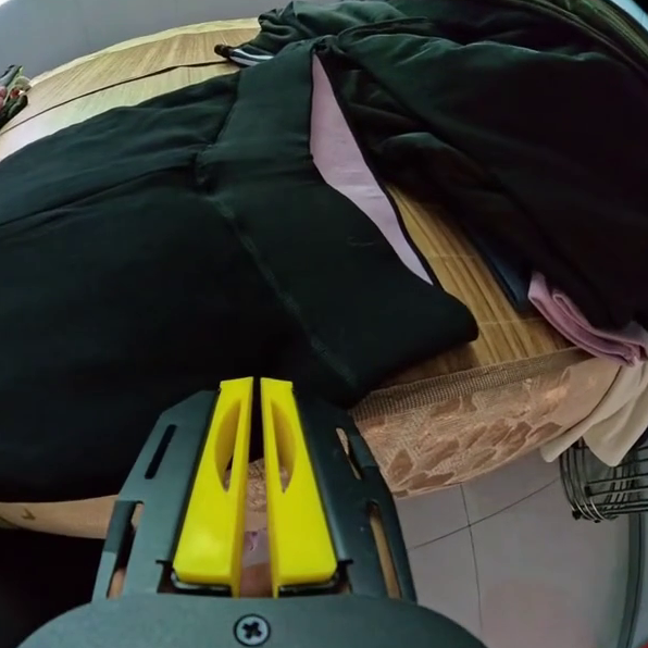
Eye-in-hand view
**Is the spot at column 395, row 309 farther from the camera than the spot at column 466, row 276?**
no

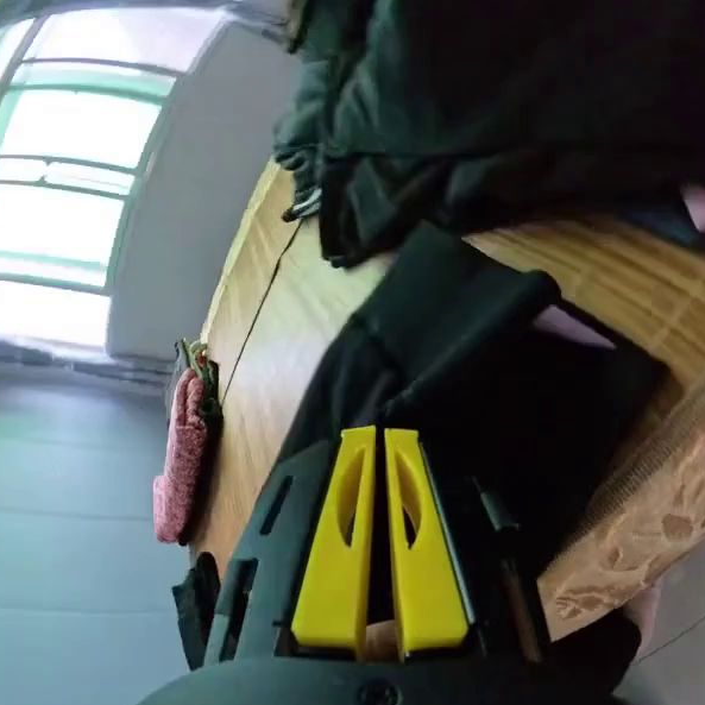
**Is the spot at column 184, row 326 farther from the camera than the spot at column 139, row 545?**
yes

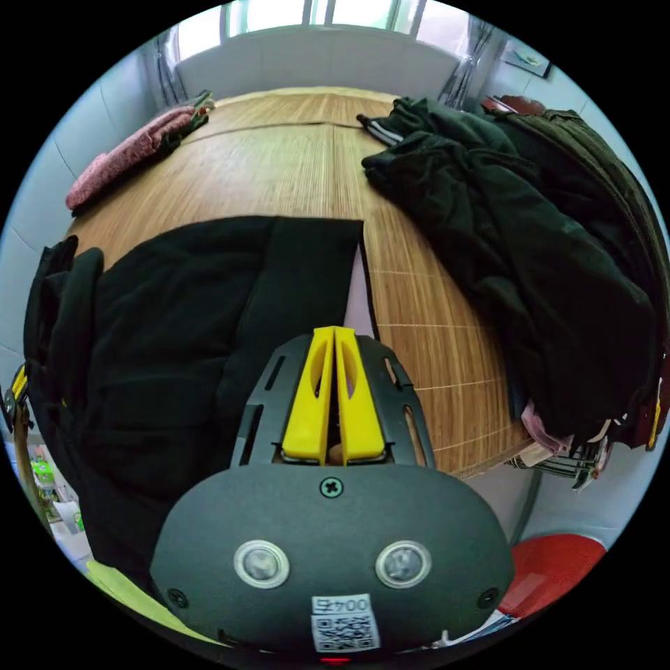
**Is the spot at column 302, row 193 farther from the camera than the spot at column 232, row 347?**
yes

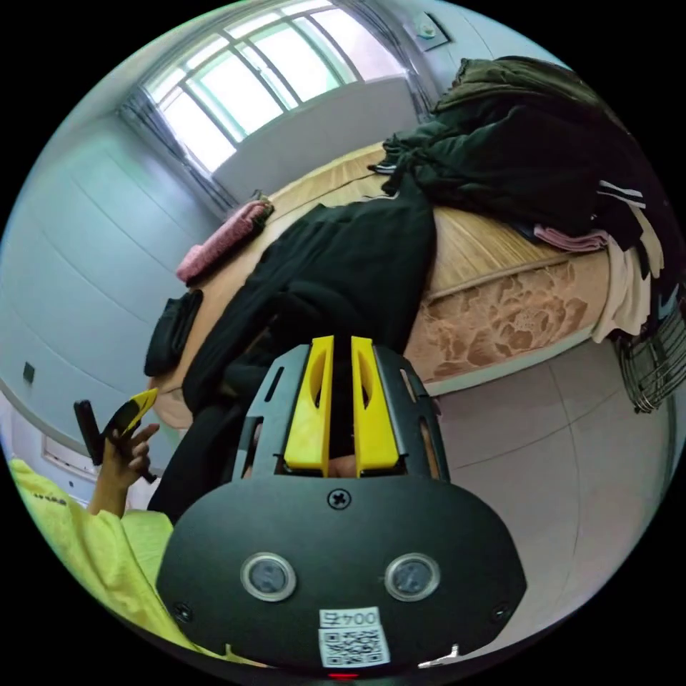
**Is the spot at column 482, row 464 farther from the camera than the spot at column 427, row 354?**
yes

